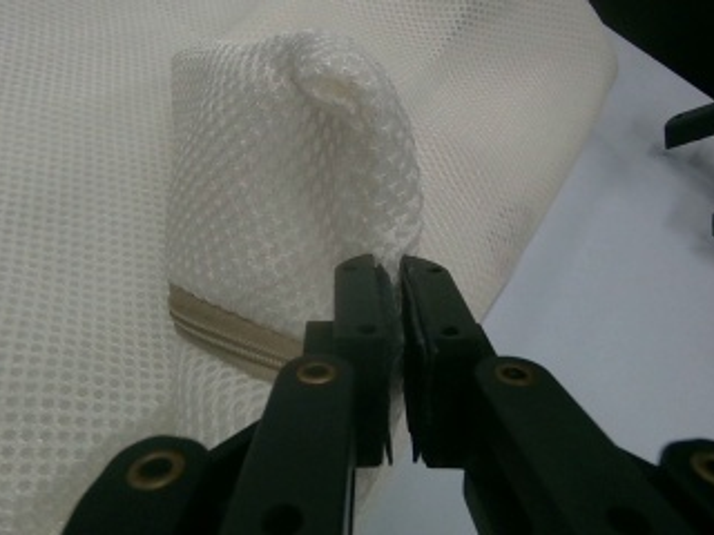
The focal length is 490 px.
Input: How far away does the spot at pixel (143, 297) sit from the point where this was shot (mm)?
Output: 162mm.
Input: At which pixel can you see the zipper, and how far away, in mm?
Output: (215, 328), 149mm
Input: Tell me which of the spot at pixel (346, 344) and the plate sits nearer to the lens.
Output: This image doesn't seem to have a plate in it.
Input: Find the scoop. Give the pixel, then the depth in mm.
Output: I can't spot any scoop.
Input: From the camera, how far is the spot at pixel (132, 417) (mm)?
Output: 128mm.
